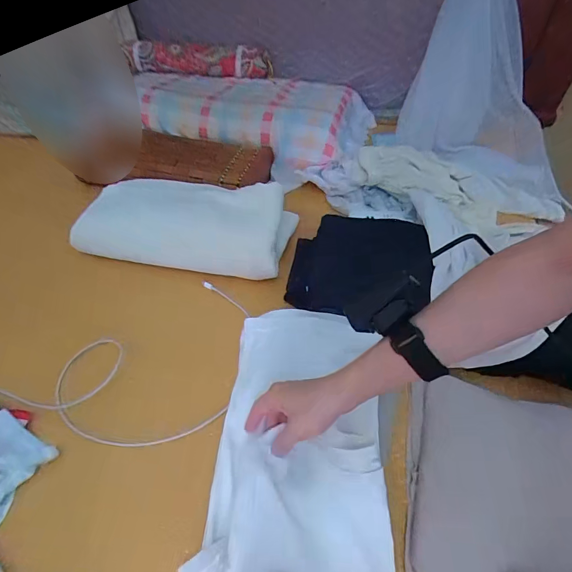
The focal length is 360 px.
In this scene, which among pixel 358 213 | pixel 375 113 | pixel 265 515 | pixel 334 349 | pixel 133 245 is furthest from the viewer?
pixel 375 113

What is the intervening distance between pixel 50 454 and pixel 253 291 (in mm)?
345

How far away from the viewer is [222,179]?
705 millimetres

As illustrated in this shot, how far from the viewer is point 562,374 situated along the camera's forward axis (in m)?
0.479

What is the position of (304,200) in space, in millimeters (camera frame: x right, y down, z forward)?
(36, -168, 702)

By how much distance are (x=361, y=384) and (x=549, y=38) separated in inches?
41.45

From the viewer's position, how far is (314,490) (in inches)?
14.39

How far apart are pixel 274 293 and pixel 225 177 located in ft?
0.878

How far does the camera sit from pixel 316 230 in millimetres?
663

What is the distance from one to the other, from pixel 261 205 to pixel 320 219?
128 mm

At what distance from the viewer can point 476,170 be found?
776 millimetres

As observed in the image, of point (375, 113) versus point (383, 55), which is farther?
point (375, 113)

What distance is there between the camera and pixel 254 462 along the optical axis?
1.279 ft

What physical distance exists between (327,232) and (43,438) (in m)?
0.509

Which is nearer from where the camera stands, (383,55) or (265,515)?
(265,515)

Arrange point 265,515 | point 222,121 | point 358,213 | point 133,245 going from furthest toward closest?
point 222,121, point 358,213, point 133,245, point 265,515

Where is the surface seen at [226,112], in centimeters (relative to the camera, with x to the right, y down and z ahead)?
(-12.7, -37.1, 76.4)

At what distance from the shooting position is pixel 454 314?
29.6 centimetres

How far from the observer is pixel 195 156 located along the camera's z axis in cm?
71.2

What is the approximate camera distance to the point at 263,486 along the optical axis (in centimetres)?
36.9

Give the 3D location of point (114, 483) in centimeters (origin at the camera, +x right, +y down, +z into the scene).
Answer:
(-20.0, 23.0, 41.6)

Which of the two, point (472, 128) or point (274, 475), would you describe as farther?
point (472, 128)

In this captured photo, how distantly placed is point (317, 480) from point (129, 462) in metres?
0.228
